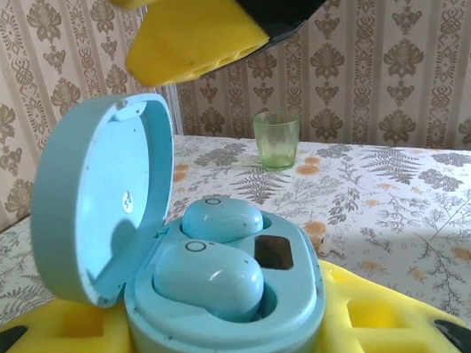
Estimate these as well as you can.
Measuring how far the lid is from the seated earbud at (210, 276), with the tape's end hooked on the lid, which way does the tape run across the photo: right or left?
=> right
If this photo were flipped left-to-right, would the lid appear to the left or right of the seated earbud at (210, 276)?
=> right
In image coordinates where y increases downward, which object has the bigger y value: the seated earbud at (210, 276) or the lid?
=> the seated earbud
